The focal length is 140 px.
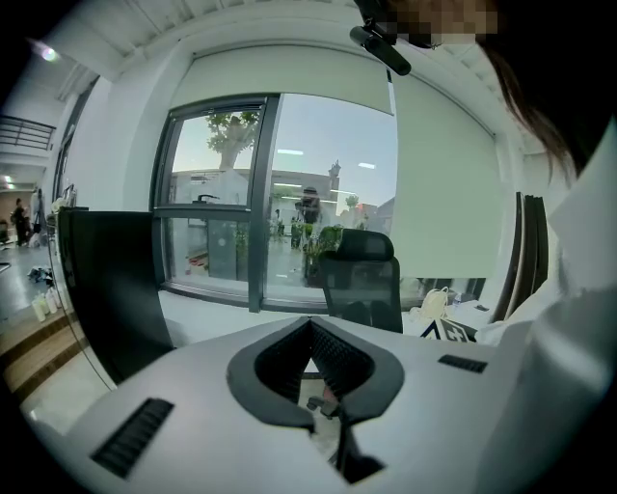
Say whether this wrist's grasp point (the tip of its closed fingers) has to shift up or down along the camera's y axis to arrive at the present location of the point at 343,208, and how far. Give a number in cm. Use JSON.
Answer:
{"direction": "up", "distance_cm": 29.9}

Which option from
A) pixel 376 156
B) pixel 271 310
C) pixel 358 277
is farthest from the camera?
pixel 271 310

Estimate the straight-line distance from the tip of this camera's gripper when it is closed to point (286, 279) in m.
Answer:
0.968

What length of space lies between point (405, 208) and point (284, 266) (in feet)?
3.074

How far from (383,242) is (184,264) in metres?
1.512

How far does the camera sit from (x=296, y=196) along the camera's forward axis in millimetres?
925

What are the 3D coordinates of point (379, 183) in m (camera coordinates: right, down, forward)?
(0.485, -0.418, 0.876)

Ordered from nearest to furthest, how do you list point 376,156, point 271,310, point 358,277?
point 358,277
point 376,156
point 271,310

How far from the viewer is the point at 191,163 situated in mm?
835

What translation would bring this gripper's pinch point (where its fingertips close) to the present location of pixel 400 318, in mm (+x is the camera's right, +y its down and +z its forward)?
(528, 366, 590)

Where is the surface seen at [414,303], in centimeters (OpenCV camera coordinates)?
(98.5, 53.1, 111.3)

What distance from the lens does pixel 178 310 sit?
2.563 feet

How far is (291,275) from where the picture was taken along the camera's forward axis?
1039mm

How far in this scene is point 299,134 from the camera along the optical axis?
0.831 metres

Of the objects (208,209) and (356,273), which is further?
(208,209)

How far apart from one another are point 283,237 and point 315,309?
564 mm

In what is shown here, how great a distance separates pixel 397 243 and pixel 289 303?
0.883m

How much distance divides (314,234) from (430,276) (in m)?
1.018

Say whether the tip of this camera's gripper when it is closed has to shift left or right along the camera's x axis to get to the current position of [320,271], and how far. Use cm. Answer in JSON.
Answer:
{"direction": "right", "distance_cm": 6.0}

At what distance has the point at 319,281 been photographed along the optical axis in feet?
3.426

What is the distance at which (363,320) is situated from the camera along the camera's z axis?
66.7cm

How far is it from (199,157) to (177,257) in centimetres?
83.2

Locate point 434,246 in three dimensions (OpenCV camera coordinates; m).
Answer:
(1.005, 0.005, 0.935)

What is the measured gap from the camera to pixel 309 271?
1.031 m

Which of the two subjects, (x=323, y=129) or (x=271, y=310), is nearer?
(x=323, y=129)

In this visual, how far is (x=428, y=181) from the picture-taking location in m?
0.845

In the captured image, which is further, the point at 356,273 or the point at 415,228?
the point at 415,228
